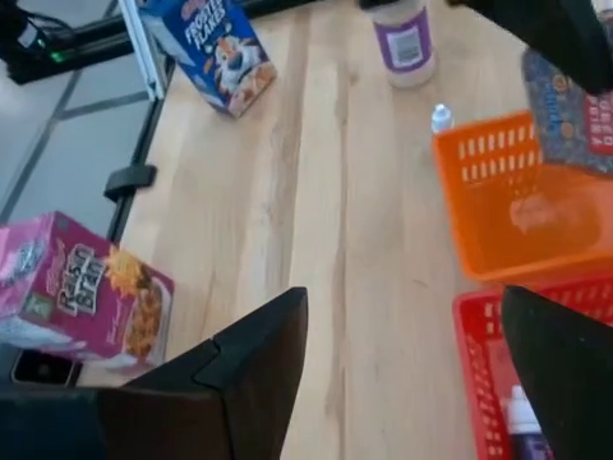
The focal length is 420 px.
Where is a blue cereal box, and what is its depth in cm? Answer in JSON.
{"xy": [215, 53], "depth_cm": 38.9}
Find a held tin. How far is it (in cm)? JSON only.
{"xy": [585, 109], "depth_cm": 17.6}
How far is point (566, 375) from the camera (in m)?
0.08
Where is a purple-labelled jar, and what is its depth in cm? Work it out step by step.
Location: (402, 37)
Opposite edges: (379, 52), (430, 35)
Span in pixels = sqrt((430 - 379)**2 + (52 - 35)**2) = 54 px
True span ~ 4.6 cm
Distance = focal length * true span / span in pixels = 420 * 4.6 / 54 = 35.8 cm
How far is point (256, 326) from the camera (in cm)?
8.0
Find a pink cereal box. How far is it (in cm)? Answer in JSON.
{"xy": [68, 288], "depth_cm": 25.5}
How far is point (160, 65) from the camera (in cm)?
50.3
